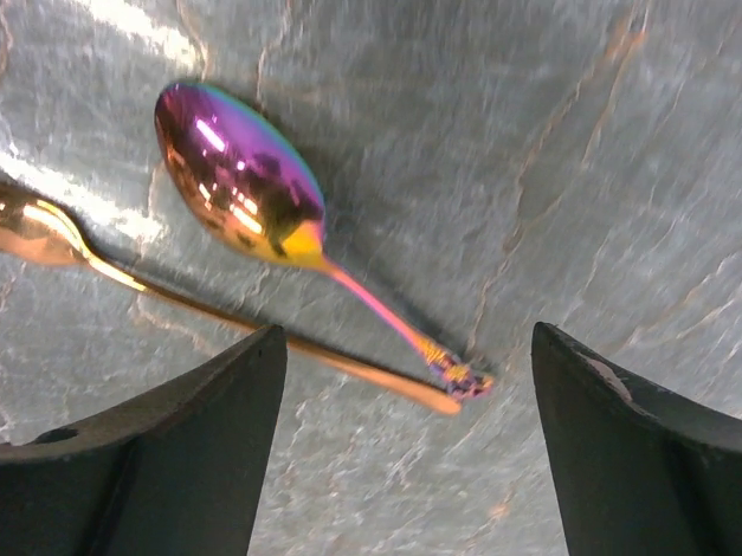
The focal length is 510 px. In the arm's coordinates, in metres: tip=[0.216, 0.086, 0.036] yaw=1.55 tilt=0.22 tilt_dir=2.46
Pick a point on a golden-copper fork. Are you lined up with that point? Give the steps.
Golden-copper fork: at (13, 217)
Going straight down, the gripper lands at: (393, 273)
Error right in the image ≈ -0.104 m
Error up in the image ≈ 0.034 m
Image right, in the arm's axes = (cos(yaw), sin(yaw)) = (cos(1.55), sin(1.55)) = (0.021, 1.000)
Image up, in the arm's axes = (-sin(yaw), cos(yaw)) = (-1.000, 0.021)
Move = error right × image right + error up × image up = -0.104 × (0.021, 1.000) + 0.034 × (-1.000, 0.021) = (-0.036, -0.103) m
Goal = tip + move = (0.216, 0.086) + (-0.036, -0.103) = (0.180, -0.017) m
Length of the move = √((-0.036)² + (-0.103)²) = 0.109 m
Lined up (within 0.02 m)? 0.109 ≥ 0.02, so no
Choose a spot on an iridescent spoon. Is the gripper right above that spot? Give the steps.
Iridescent spoon: at (238, 179)
Going straight down, the gripper lands at: (393, 273)
Error right in the image ≈ -0.039 m
Error up in the image ≈ 0.046 m
Image right, in the arm's axes = (cos(yaw), sin(yaw)) = (cos(1.55), sin(1.55)) = (0.021, 1.000)
Image up, in the arm's axes = (-sin(yaw), cos(yaw)) = (-1.000, 0.021)
Move = error right × image right + error up × image up = -0.039 × (0.021, 1.000) + 0.046 × (-1.000, 0.021) = (-0.047, -0.038) m
Goal = tip + move = (0.216, 0.086) + (-0.047, -0.038) = (0.169, 0.048) m
Length of the move = √((-0.047)² + (-0.038)²) = 0.060 m
Lined up (within 0.02 m)? 0.060 ≥ 0.02, so no
